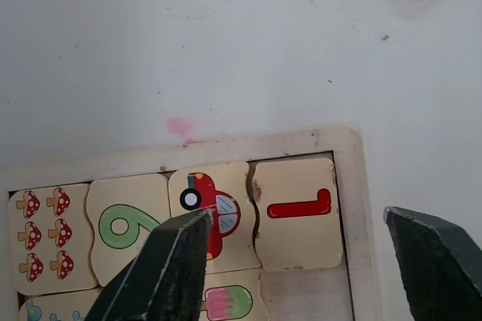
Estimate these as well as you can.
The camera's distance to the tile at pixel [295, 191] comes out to 11 centimeters.
